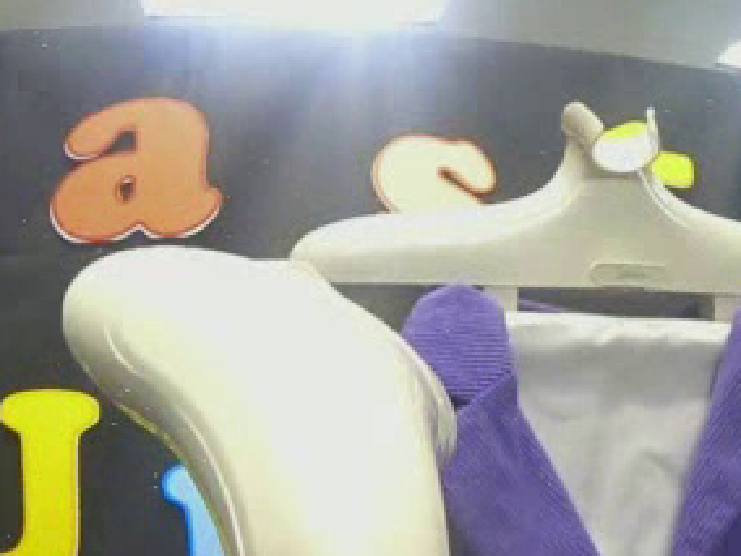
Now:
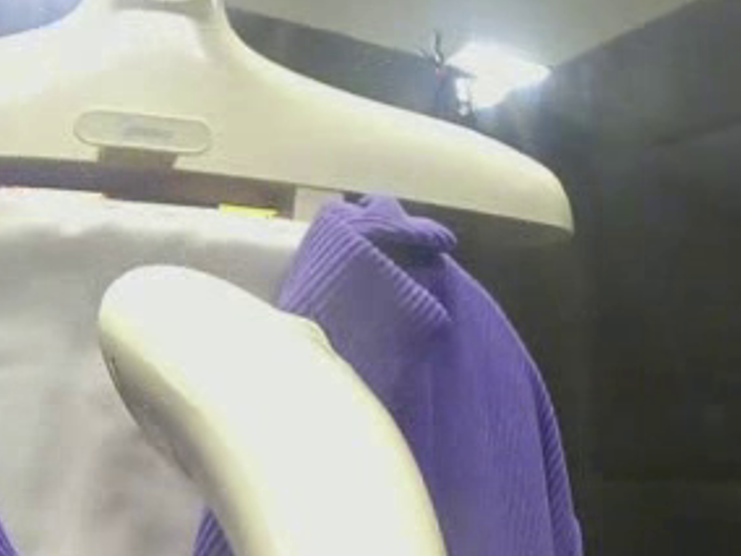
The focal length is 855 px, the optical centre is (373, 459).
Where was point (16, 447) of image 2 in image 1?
[584, 469]
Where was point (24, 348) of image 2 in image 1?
[577, 410]
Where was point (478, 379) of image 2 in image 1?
out of view
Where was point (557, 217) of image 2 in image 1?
out of view
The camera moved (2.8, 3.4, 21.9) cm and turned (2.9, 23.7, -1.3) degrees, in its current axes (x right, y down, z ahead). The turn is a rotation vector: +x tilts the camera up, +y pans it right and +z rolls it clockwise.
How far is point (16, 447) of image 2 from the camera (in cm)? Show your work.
In image 1: (584, 469)
Lens distortion: too large to triangulate
Estimated depth ≈ 23.8 cm
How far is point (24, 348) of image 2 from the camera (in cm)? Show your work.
In image 1: (577, 410)
Lens distortion: too large to triangulate
Estimated depth ≈ 24.4 cm
